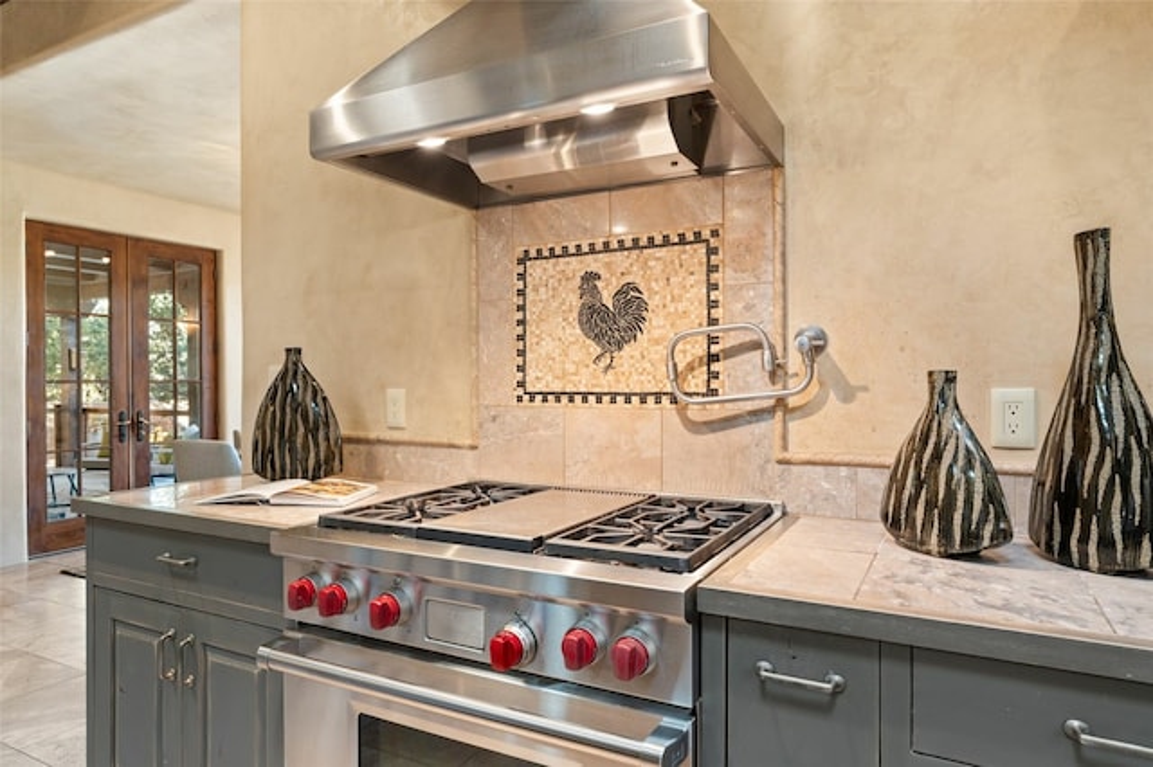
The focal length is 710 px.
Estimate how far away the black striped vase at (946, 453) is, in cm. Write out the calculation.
Endpoints: (927, 373), (997, 547)
Actual size ≈ 30.4 cm
Size in pixels = √((997 − 927)² + (547 − 373)²) = 188 px
Depth = focal length × actual size ÷ size in pixels = 710 × 30.4 ÷ 188 = 114.8 cm
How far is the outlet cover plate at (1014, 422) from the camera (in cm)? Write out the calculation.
Endpoints: (1014, 387), (1014, 450)
Actual size ≈ 11.7 cm
Size in pixels = 450 − 387 = 63 px
Depth = focal length × actual size ÷ size in pixels = 710 × 11.7 ÷ 63 = 131.9 cm
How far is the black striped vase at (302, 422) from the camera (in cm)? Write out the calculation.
Endpoints: (296, 347), (296, 478)
Actual size ≈ 36.0 cm
Size in pixels = 478 − 347 = 131 px
Depth = focal length × actual size ÷ size in pixels = 710 × 36.0 ÷ 131 = 195.1 cm
